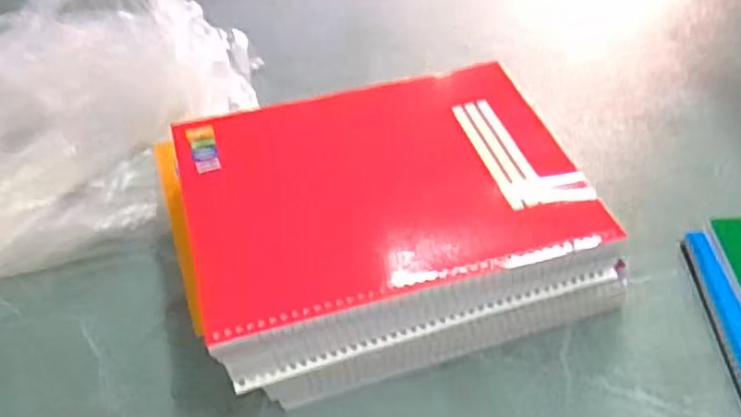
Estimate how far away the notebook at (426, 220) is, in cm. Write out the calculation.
Edges: (195, 312), (606, 206)
Physical size ≈ 28.4 cm
Size in the image = √((606 - 195)² + (312 - 206)²) = 424 px
Focal length ≈ 690 px
Distance = focal length · physical size / size in the image = 690 · 28.4 / 424 = 46.2 cm
